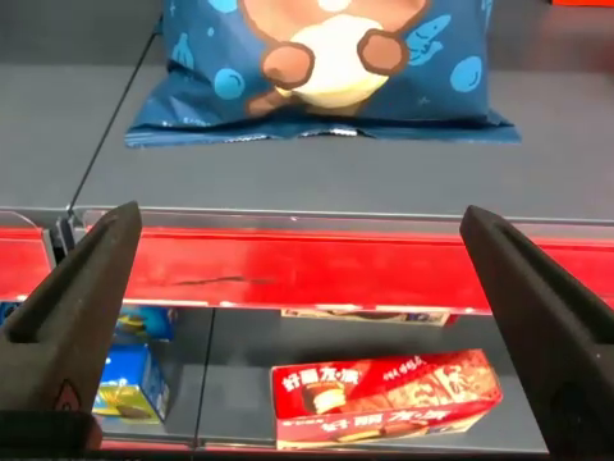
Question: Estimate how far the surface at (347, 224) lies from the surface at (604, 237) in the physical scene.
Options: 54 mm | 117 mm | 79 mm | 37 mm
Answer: 117 mm

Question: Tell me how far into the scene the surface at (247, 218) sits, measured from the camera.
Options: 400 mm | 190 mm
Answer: 190 mm

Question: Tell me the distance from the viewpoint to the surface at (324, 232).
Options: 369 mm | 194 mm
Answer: 194 mm

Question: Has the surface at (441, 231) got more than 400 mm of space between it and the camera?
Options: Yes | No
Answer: No

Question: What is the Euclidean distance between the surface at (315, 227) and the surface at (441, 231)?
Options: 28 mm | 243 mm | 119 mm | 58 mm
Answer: 58 mm

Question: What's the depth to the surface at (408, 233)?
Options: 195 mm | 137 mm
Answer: 195 mm

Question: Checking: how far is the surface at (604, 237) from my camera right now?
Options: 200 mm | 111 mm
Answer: 200 mm

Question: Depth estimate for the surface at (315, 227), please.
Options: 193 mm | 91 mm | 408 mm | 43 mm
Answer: 193 mm

